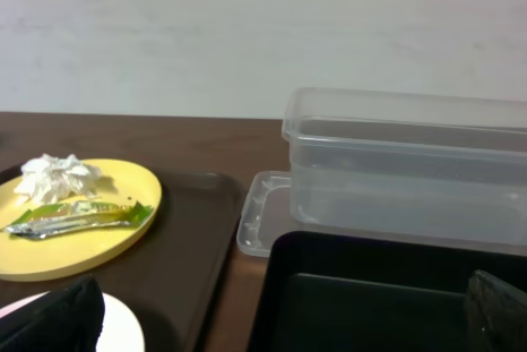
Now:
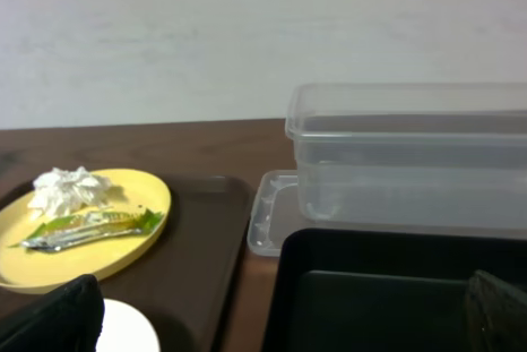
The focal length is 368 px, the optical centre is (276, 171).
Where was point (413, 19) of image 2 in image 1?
[412, 31]
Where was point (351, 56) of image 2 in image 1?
[349, 62]
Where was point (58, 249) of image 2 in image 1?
[43, 237]
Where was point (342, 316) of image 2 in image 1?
[327, 320]
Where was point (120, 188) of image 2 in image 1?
[110, 179]
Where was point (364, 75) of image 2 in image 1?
[361, 82]
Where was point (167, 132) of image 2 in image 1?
[161, 126]
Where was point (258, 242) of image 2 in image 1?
[247, 242]
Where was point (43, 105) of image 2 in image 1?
[35, 90]
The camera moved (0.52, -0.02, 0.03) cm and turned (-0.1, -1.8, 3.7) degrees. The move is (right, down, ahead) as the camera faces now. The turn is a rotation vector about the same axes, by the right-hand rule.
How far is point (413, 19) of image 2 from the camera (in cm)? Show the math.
Match in image 1: (412, 31)
Lens distortion: small
Corrected for the turn = (412, 31) rotated by (0.1, 1.8, -3.7) degrees = (416, 20)
Disparity in x = 416 - 413 = 3 px, too small to triangulate
Estimated depth ≈ 53.4 cm
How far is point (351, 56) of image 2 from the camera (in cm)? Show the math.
Match in image 1: (349, 62)
Lens distortion: small
Corrected for the turn = (349, 62) rotated by (0.1, 1.8, -3.7) degrees = (354, 56)
Disparity in x = 354 - 351 = 3 px, too small to triangulate
Estimated depth ≈ 56.6 cm
